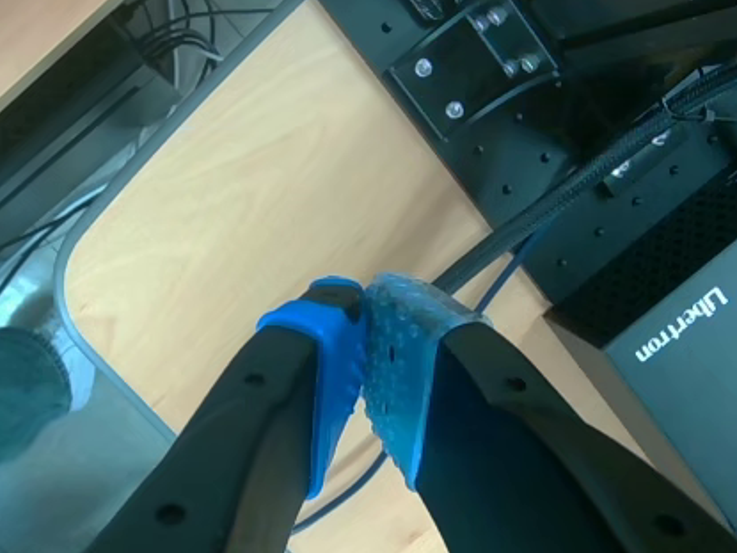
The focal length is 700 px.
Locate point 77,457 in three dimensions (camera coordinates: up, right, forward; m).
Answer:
(-0.319, -0.511, 1.179)

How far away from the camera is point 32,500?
1.178 m

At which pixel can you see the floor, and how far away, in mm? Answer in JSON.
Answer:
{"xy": [109, 443], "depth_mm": 1186}

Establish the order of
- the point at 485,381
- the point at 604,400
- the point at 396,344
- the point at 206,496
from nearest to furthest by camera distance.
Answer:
1. the point at 206,496
2. the point at 485,381
3. the point at 396,344
4. the point at 604,400

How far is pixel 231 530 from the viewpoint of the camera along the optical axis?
6.6 cm

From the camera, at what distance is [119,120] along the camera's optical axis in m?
0.703

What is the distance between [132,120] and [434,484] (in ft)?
2.408

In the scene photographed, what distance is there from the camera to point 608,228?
0.459m

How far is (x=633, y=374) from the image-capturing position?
397mm

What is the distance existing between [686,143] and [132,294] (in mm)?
358

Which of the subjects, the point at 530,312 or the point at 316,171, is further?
the point at 530,312

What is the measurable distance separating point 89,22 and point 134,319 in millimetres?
181

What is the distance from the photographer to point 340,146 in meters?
0.425

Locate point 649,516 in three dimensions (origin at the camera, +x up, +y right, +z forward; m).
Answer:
(-0.024, 0.027, 0.071)

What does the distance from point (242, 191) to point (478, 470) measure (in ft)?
1.128

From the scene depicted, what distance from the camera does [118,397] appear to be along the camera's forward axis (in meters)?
1.173

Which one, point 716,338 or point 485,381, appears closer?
point 485,381

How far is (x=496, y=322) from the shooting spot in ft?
1.531
